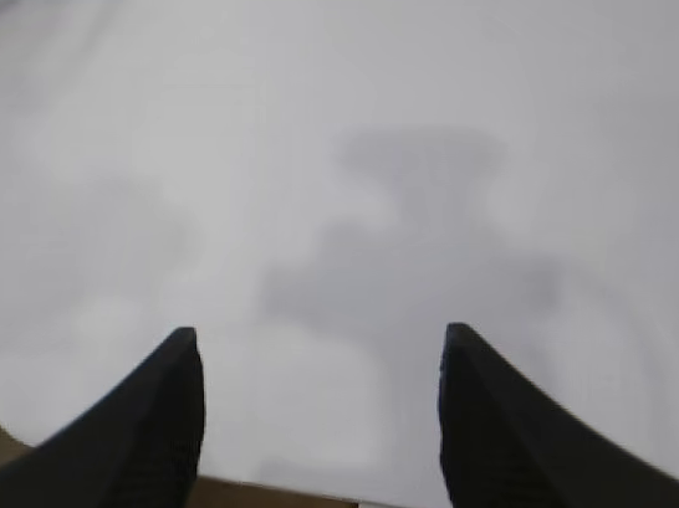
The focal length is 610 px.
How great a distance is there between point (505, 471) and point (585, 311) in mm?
316

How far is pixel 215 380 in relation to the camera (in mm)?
337

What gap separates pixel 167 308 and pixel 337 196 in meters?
0.125

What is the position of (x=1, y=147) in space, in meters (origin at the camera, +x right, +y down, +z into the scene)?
(-0.211, -0.067, 0.379)

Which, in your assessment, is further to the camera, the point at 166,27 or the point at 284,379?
the point at 166,27

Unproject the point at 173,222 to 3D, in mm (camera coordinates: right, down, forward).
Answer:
(-102, -19, 371)

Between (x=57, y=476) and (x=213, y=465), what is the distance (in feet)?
0.869

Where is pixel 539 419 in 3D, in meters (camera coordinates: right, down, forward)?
(0.027, 0.023, 0.085)

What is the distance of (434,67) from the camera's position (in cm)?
43.8

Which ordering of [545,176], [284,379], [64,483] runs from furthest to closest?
[545,176], [284,379], [64,483]

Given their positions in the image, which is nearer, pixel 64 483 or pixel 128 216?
pixel 64 483

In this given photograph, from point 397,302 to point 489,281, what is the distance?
0.059 meters

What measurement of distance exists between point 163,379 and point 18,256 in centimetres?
30.5

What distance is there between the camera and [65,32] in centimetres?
41.8

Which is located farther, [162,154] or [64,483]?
[162,154]

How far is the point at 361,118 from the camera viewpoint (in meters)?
0.414

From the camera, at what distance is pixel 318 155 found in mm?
400

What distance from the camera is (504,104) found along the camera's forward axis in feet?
1.413

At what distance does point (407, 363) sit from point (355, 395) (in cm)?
3.5

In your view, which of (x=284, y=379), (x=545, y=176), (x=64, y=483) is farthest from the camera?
(x=545, y=176)

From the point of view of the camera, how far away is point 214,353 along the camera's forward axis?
34.3cm

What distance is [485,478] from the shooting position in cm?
9.4

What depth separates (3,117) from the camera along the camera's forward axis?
1.270ft
